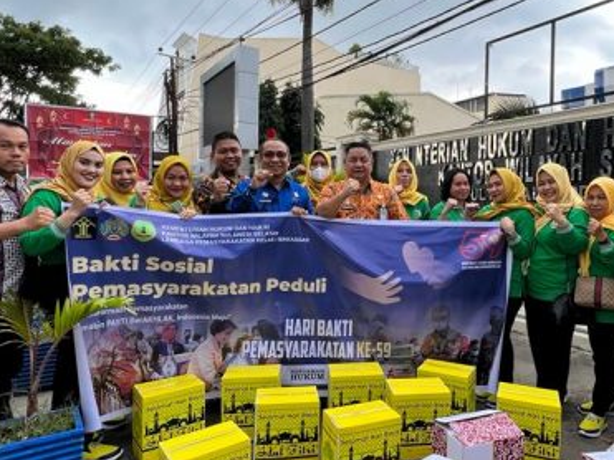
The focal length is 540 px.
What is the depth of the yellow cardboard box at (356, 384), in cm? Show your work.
Edge pixels: (326, 384), (385, 384)
True span ~ 33.7 cm
Span in the image = 385 - 326 = 59 px
Depth = focal length * true span / span in the image = 540 * 33.7 / 59 = 308.4 cm
